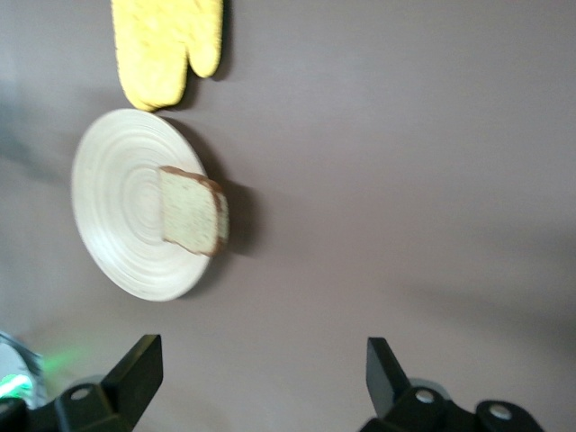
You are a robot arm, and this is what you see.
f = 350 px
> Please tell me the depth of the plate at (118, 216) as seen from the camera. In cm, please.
Somewhere near 58.3cm.
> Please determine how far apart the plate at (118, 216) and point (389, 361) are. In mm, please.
That's roughly 564mm.
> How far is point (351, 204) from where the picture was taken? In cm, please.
It's roughly 43.0cm from the lens.
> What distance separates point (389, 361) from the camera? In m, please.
That's 0.125m.
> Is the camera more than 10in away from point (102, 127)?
yes
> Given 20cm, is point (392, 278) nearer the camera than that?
no
